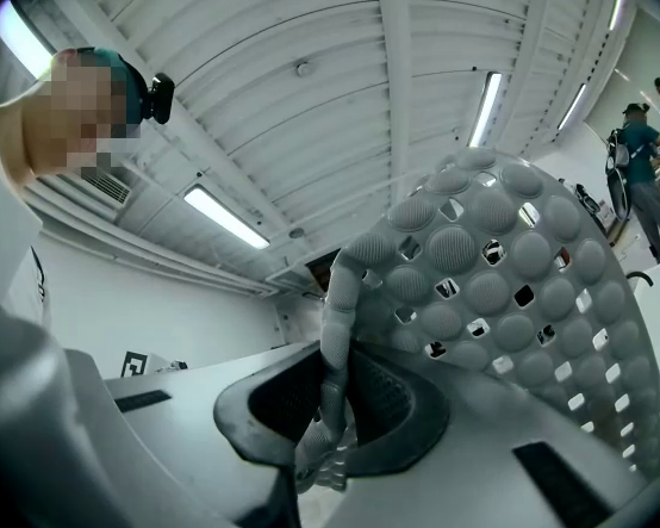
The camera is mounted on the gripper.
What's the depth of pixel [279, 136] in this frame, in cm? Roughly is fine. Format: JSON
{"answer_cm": 147}
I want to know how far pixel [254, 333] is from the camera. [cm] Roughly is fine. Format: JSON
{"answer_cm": 343}
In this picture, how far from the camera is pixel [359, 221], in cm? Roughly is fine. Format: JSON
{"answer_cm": 326}
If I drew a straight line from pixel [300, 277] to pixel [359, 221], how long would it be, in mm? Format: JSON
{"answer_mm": 1999}
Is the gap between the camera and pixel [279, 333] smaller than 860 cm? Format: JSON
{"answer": true}
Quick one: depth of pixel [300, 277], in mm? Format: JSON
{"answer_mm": 4369}
